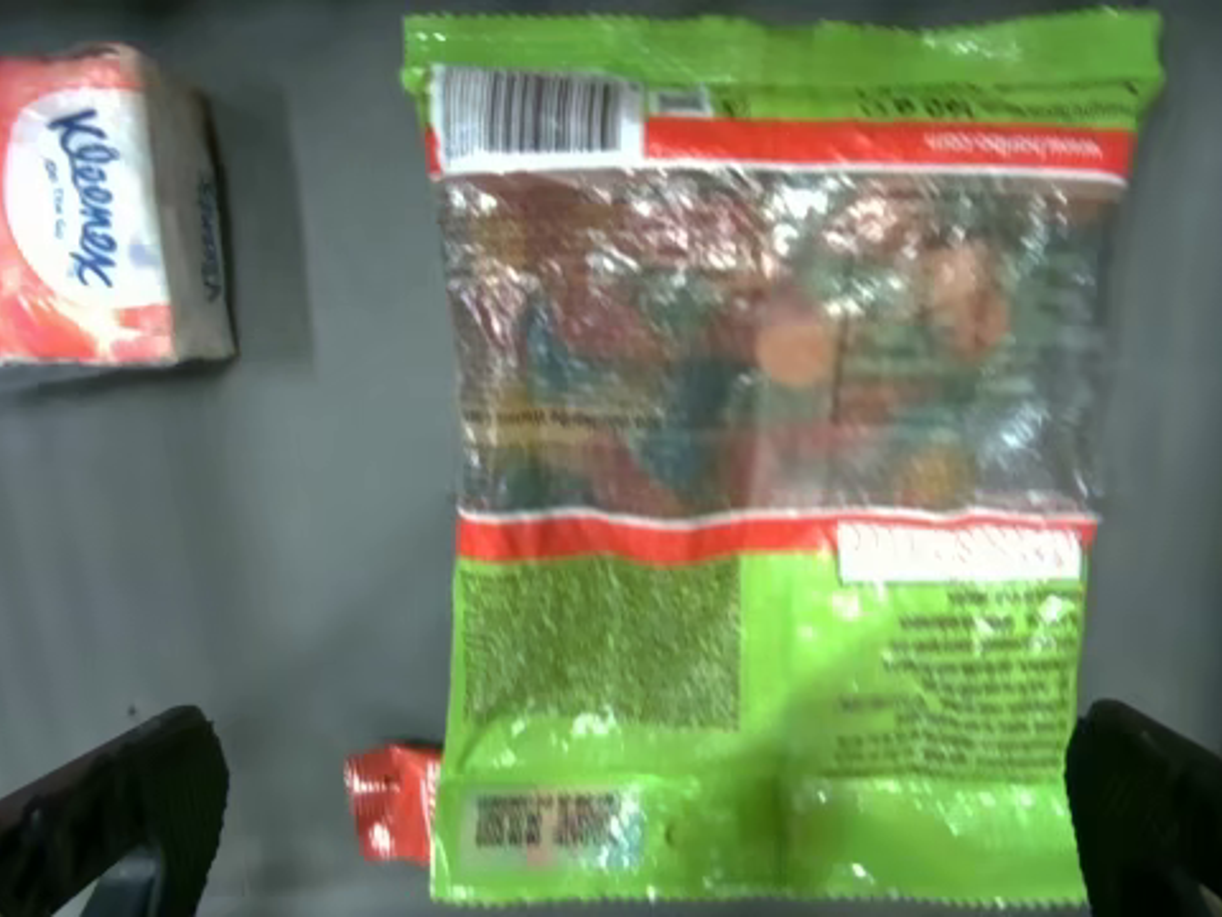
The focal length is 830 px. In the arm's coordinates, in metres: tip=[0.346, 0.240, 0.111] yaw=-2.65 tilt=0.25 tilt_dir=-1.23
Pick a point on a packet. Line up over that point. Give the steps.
Packet: pixel (24, 169)
Where the gripper would land: (632, 528)
Offset right in the picture ~ -0.104 m
Offset up in the picture ~ 0.070 m
Picture right, in the arm's axes = (cos(yaw), sin(yaw)) = (cos(-2.65), sin(-2.65)) = (-0.882, -0.472)
Picture up, in the arm's axes = (-sin(yaw), cos(yaw)) = (0.472, -0.882)
Move = offset right * picture right + offset up * picture up = -0.104 * (-0.882, -0.472) + 0.070 * (0.472, -0.882) = (0.125, -0.013) m
Target = tip + move = (0.346, 0.240) + (0.125, -0.013) = (0.471, 0.227) m
Distance to move = sqrt(0.125**2 + (-0.013)**2) = 0.126 m
Lined up already (within 0.02 m)? 0.126 >= 0.02, so no
